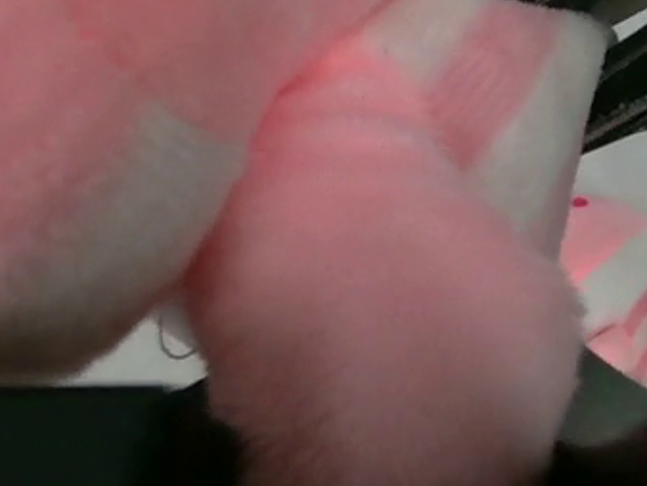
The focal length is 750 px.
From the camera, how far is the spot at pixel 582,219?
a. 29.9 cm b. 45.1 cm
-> b
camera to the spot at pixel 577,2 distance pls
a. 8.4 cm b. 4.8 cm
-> a
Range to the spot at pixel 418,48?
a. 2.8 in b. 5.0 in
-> a
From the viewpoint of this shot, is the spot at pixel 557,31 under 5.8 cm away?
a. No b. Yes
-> a
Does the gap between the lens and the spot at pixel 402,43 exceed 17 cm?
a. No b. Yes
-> a
